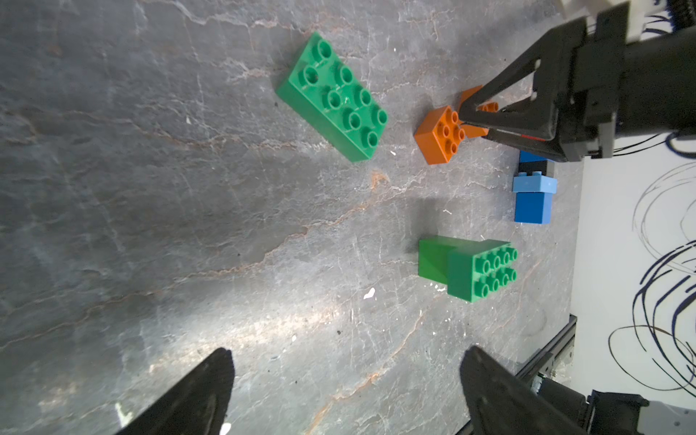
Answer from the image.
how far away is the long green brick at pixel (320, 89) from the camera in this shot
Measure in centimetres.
13.0 cm
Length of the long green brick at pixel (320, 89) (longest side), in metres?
0.060 m
